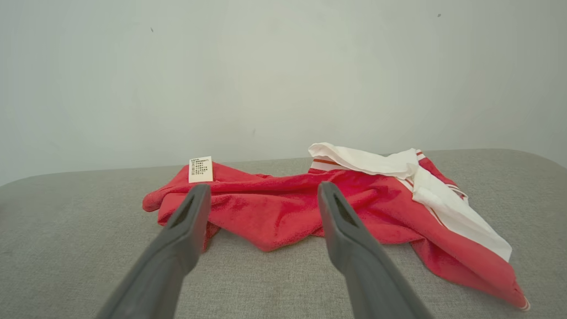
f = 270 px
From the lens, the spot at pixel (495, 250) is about 22.1 cm away.
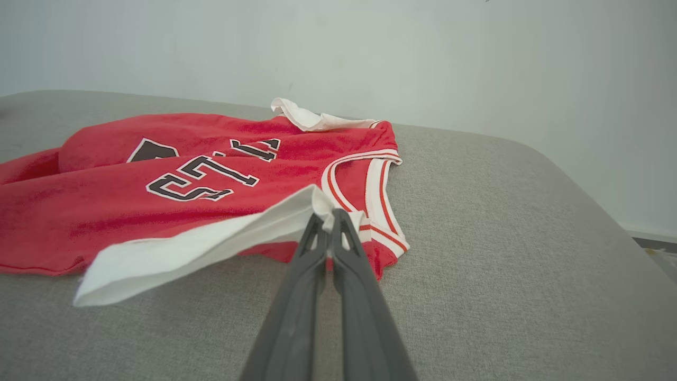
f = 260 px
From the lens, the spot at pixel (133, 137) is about 25.3 cm away.
